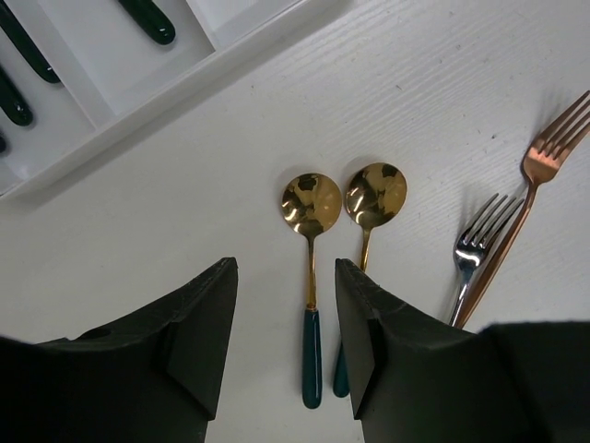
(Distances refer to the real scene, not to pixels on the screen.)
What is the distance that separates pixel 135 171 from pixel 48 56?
8.0 cm

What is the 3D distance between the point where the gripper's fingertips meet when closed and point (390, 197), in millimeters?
113

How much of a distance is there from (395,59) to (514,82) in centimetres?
7.9

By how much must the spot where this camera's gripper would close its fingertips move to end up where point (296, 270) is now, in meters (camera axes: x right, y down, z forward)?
(0.005, 0.016, 0.114)

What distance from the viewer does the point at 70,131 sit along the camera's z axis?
0.229 meters

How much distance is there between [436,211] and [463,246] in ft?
0.111

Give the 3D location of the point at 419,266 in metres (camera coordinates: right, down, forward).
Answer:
(0.090, 0.029, 0.264)

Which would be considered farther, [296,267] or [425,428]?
[296,267]

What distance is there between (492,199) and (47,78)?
0.287 metres

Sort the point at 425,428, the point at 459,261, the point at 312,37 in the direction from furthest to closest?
the point at 459,261 → the point at 312,37 → the point at 425,428

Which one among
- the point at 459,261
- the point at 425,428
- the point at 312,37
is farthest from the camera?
the point at 459,261

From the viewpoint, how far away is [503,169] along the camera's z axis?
0.806 ft

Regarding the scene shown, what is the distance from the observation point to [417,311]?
0.089m

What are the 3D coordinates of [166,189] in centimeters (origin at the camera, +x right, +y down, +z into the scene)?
(-8.9, -2.5, 24.5)

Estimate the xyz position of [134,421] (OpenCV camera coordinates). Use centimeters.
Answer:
(-2.9, 3.5, 6.4)

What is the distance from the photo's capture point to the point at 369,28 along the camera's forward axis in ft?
0.720

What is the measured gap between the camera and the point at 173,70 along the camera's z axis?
0.722ft

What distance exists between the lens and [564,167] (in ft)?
0.807

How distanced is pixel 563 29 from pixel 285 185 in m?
0.198

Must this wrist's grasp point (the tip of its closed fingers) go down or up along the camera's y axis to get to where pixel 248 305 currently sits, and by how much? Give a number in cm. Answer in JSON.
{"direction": "down", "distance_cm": 4.3}

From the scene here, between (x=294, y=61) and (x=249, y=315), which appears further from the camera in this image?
(x=249, y=315)

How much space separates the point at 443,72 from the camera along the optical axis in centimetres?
22.7

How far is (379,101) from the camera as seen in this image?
23.1cm

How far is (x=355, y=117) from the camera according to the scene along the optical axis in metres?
0.234

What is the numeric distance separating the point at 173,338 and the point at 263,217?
177 millimetres

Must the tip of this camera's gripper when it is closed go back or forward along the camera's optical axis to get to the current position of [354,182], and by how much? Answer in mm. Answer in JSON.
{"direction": "forward", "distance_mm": 85}

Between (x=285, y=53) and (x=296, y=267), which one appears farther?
(x=296, y=267)
